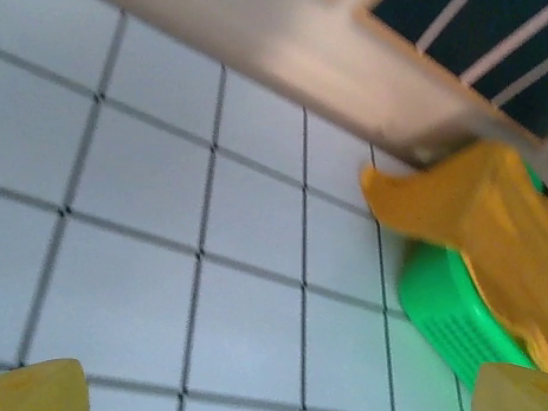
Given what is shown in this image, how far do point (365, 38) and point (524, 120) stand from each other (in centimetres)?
23.6

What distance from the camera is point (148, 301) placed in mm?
313

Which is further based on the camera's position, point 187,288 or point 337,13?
point 337,13

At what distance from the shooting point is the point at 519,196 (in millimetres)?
475

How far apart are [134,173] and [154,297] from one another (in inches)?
3.70

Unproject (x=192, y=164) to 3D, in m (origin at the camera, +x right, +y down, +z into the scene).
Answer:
(-0.066, -0.034, 0.382)

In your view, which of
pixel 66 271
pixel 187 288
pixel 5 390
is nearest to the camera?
pixel 5 390

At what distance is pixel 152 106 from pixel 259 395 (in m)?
0.24

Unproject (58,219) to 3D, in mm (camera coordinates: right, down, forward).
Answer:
(-138, 9, 299)

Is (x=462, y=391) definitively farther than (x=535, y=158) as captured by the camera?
No

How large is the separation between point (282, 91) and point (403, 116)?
0.14 metres

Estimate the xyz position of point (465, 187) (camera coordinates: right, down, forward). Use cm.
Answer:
(18.8, -1.7, 45.8)

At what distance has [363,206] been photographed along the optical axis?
1.624 ft

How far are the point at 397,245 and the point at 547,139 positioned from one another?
0.825 ft

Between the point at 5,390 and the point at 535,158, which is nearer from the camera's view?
the point at 5,390

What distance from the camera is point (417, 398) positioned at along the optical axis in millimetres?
426

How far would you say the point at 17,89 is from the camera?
0.32 m

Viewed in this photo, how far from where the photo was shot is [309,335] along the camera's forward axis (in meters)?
0.38

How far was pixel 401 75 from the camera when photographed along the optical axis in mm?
483

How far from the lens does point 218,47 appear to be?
454 millimetres

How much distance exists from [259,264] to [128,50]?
8.22 inches

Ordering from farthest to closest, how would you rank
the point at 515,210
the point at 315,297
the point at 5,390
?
the point at 515,210
the point at 315,297
the point at 5,390

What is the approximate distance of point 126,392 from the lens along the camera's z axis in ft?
0.92
